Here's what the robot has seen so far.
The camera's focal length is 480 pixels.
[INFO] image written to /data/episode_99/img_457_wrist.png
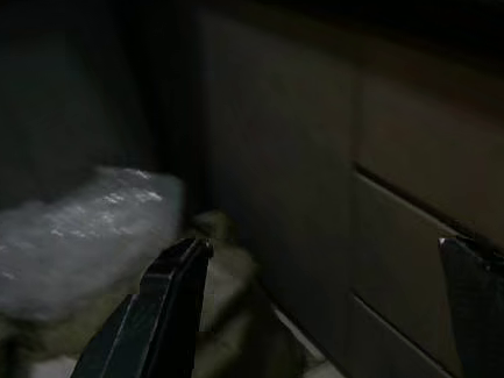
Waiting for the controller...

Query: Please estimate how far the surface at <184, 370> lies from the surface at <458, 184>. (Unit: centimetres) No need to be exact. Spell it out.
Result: forty-four centimetres
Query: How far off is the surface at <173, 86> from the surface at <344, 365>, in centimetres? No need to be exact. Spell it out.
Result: sixty-three centimetres
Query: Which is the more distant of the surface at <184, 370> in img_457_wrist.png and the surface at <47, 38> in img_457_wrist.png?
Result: the surface at <47, 38> in img_457_wrist.png
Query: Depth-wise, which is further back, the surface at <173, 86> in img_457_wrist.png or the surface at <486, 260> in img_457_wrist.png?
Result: the surface at <173, 86> in img_457_wrist.png
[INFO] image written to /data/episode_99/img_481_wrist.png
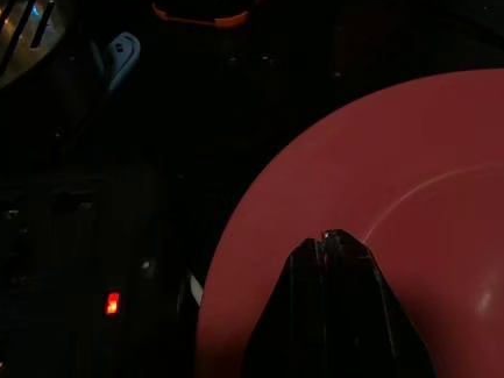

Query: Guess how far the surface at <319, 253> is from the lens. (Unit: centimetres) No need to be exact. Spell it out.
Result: ten centimetres
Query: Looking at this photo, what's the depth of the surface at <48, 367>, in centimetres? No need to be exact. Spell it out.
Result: eleven centimetres
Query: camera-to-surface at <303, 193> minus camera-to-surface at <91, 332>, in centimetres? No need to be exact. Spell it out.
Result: three centimetres
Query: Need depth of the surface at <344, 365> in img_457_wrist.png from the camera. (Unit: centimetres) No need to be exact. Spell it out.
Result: eighty-eight centimetres
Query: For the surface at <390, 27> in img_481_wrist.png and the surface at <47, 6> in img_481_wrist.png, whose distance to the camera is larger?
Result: the surface at <390, 27> in img_481_wrist.png
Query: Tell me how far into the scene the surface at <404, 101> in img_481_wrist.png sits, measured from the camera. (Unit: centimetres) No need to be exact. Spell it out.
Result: seventeen centimetres
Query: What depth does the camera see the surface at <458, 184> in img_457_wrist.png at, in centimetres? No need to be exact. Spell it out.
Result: forty-seven centimetres
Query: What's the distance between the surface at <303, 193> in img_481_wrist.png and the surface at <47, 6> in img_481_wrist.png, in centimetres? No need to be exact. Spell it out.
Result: fifteen centimetres
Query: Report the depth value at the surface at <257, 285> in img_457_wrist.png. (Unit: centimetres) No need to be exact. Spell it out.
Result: eighty-two centimetres
